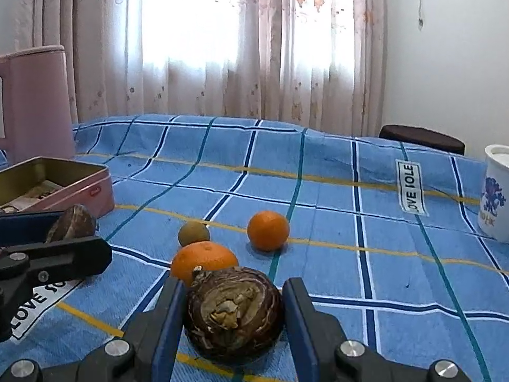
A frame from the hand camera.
Suppose the frame were flipped horizontally; would the orange @ (x=267, y=226) then be leftward of the pink jug?
Yes
To stack the pink jug on top of the orange @ (x=267, y=226), which way across the picture must the pink jug be moved, right or left?
Right
